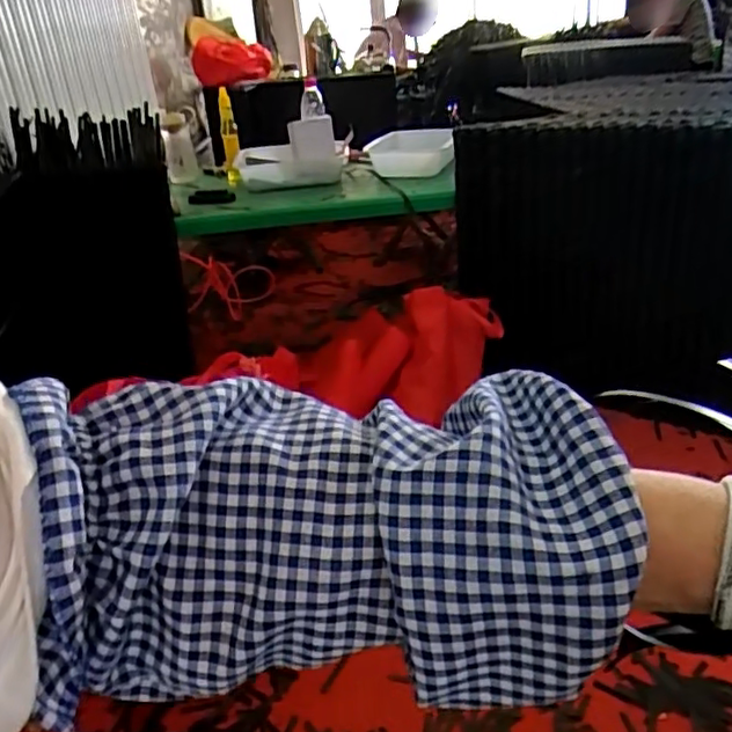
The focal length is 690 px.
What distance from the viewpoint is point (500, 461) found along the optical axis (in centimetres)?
23.8

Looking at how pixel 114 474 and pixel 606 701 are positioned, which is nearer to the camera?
pixel 114 474

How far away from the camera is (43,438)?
0.221 m

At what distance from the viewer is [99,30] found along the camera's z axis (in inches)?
82.01

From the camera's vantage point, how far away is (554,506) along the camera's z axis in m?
0.239

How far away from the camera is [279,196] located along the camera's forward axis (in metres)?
1.568

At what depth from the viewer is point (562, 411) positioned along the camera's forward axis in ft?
0.837

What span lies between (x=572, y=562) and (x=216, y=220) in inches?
53.82

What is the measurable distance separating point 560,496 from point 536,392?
4.8 centimetres

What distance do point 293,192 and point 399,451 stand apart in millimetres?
1376

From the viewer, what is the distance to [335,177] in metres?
1.633

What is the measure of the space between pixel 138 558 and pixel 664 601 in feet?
0.594

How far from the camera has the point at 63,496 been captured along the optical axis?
0.216 m

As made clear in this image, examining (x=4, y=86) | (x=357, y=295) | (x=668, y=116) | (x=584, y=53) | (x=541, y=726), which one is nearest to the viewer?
(x=541, y=726)

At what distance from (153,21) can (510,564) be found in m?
2.818

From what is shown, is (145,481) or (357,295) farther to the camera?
(357,295)

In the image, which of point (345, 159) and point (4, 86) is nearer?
point (4, 86)

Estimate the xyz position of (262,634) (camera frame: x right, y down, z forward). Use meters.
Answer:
(-0.037, 0.096, 0.247)

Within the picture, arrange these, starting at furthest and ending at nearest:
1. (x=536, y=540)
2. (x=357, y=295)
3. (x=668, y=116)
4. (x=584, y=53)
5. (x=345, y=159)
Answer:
(x=357, y=295) → (x=584, y=53) → (x=345, y=159) → (x=668, y=116) → (x=536, y=540)

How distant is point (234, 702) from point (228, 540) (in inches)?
32.04

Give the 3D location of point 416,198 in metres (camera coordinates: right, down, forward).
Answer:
(0.108, -0.358, 1.469)

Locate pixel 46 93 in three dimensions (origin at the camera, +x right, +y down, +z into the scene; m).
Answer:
(-0.733, -0.627, 1.576)

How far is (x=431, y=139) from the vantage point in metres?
1.531
